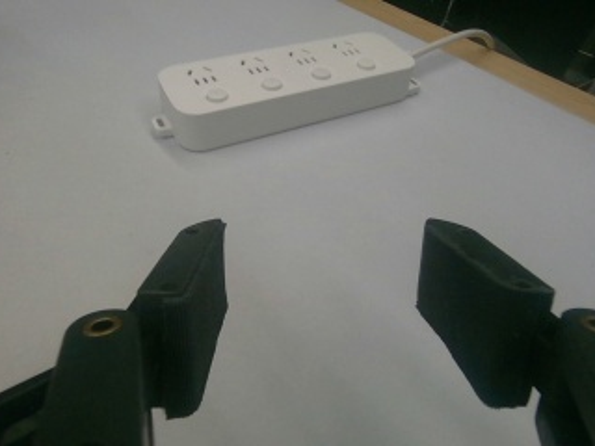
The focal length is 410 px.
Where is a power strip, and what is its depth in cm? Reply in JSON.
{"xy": [244, 97], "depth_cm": 27.9}
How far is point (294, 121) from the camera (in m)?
0.305
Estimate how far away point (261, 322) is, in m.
0.204
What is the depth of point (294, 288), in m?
0.219
